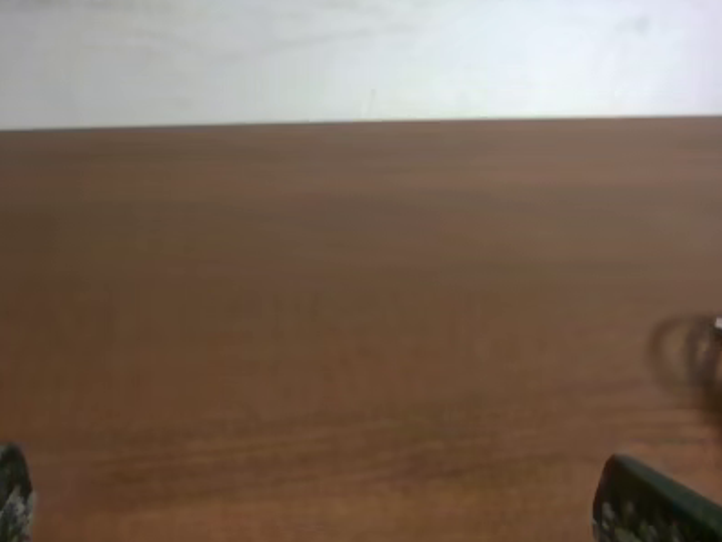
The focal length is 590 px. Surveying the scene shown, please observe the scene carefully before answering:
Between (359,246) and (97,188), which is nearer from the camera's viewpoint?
(359,246)

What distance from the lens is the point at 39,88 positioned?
1.787 feet

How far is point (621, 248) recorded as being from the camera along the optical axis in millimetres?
454

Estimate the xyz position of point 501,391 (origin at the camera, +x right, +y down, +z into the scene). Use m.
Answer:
(0.076, 0.067, 0.330)

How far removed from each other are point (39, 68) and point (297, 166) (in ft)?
0.86

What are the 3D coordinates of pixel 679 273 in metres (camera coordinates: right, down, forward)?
(0.225, 0.002, 0.432)

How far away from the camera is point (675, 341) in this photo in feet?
1.23

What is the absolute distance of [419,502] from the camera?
0.890 ft

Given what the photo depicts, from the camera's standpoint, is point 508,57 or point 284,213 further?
point 508,57

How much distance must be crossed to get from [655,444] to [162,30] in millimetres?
509

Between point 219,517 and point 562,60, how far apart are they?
55.3 cm

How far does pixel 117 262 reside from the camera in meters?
0.40

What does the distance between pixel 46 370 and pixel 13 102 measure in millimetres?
356

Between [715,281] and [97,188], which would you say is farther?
[97,188]

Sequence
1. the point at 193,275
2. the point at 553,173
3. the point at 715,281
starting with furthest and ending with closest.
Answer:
the point at 553,173 > the point at 715,281 > the point at 193,275

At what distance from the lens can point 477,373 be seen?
0.34 meters

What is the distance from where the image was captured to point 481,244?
44.7 cm

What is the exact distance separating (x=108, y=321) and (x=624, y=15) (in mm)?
559

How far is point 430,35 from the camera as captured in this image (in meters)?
0.58

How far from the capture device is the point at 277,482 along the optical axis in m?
0.27

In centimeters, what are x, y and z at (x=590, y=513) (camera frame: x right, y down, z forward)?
(10.4, 11.0, 27.3)

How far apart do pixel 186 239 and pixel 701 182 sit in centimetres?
45.3

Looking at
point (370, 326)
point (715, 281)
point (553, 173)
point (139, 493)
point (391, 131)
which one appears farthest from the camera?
point (391, 131)
